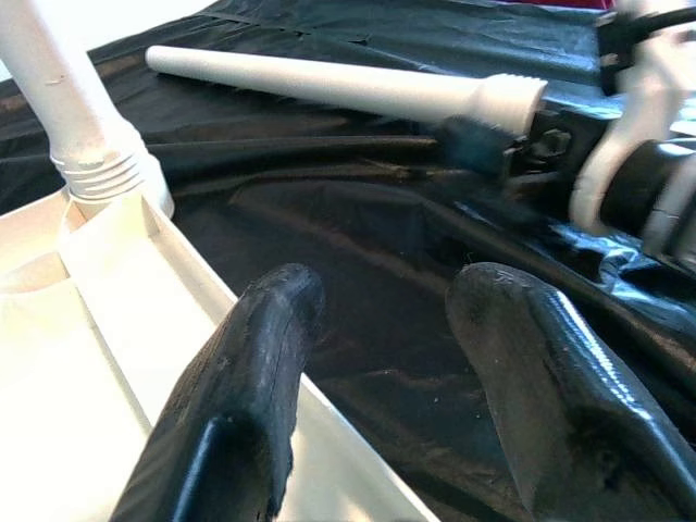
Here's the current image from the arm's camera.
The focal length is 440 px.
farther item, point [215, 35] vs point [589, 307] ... point [215, 35]
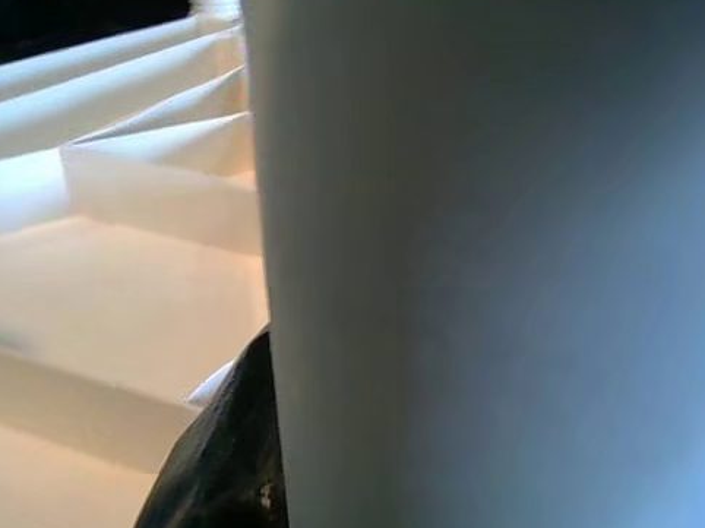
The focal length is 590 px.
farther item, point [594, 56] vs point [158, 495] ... point [158, 495]
